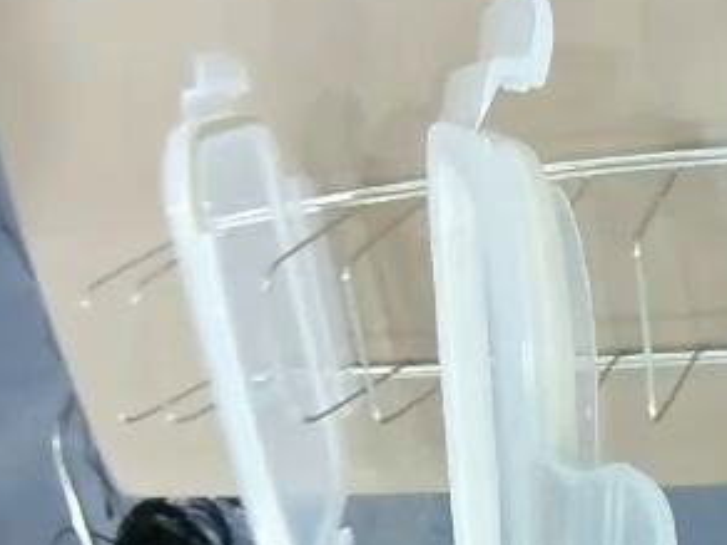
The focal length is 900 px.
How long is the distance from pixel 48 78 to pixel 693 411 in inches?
16.01

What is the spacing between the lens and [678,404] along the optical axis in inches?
15.48

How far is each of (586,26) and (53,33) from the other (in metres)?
0.311

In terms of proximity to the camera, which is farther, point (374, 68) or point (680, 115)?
point (374, 68)

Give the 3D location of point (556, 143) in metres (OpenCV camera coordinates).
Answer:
(0.082, -0.058, 0.386)

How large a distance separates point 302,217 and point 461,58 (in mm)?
109

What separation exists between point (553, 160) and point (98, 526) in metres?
2.008

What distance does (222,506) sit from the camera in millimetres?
1872

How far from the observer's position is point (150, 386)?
0.553m

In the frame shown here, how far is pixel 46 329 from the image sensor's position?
196.4 cm

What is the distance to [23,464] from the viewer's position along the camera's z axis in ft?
7.229

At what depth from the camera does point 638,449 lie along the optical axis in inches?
16.11

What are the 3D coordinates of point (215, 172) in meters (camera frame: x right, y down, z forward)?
(-0.056, -0.038, 0.336)

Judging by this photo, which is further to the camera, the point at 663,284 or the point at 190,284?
the point at 663,284

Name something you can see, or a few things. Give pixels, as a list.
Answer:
- clear lid [519,352]

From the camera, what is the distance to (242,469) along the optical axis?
0.302 m

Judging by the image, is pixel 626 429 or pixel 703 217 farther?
pixel 626 429

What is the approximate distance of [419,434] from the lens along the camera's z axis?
1.530 ft
